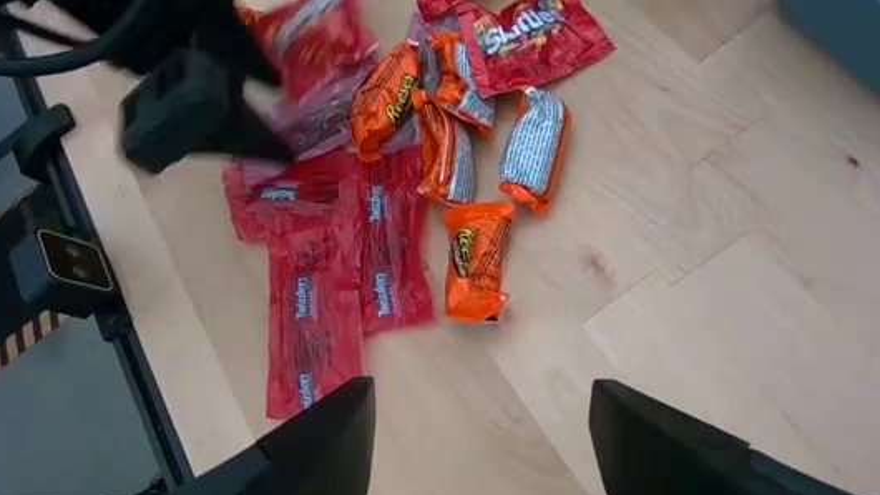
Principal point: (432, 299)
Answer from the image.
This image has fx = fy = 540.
Starting at the gripper's fingertips, how far do you go along each camera axis (x right, y down, z forward) to get to the orange candy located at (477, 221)? Answer in centimetres as x, y, z. -> [1.3, -6.0, 18.1]
Report the 3D vector pointing from the gripper's fingertips to the red packet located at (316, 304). Axes: x right, y down, z forward. Units: centimetres. -> [-7.9, -1.5, 20.4]
